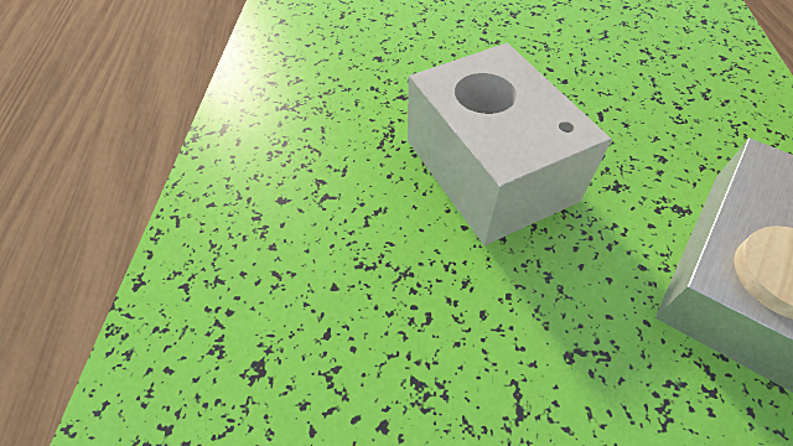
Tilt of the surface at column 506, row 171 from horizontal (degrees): 0°
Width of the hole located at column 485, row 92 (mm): 34mm
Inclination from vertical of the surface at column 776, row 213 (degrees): 90°
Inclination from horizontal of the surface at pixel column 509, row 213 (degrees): 90°
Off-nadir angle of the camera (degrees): 35°
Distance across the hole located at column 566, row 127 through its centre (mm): 8mm
